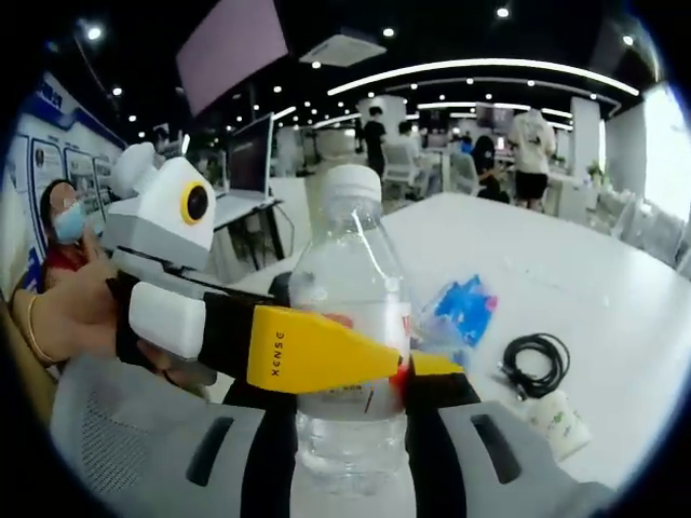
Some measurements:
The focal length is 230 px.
Which object has the greater depth, the point at (433,131) or the point at (279,116)?
the point at (279,116)
camera to the point at (362,280) distance pls
Round it. Say it as you would aloud.
nine centimetres
Give me the difference in range between the point at (403,142) and the point at (325,217), the first being farther. Round it. Say it as you would aloud.
two hundred forty-nine centimetres
Report the point-to-point distance between the point at (325,217) and the point at (297,179). Round it. Say it as you would aloud.
two hundred four centimetres
What is the Euclidean distance between the point at (279,116) and the point at (403,142)? Round it. Say it as you would aloud.
three hundred forty-six centimetres
How far does the point at (365,368) sit from the point at (433,131)? Round it. Say it as you would aloud.
three hundred sixty-three centimetres
the depth at the point at (297,179)? Round it. Say it as you would aloud.
one hundred ninety-seven centimetres
